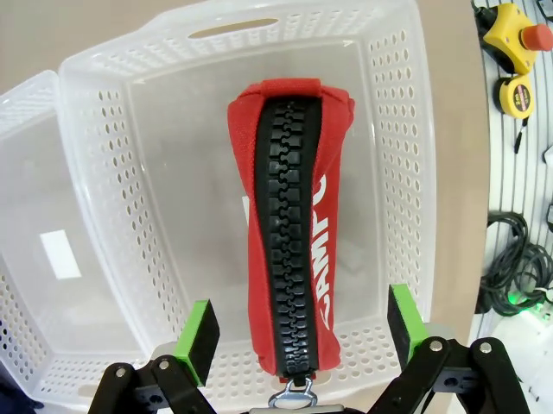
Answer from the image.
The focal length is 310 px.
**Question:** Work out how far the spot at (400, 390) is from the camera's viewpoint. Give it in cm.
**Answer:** roughly 7.3cm

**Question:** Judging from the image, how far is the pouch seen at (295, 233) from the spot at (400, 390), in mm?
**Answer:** roughly 85mm

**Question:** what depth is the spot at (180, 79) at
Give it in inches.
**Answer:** roughly 8.4in

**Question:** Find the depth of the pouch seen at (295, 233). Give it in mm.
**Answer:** roughly 144mm

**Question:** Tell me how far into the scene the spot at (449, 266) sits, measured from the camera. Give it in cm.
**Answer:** roughly 28.8cm

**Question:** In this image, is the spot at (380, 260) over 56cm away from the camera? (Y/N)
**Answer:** N

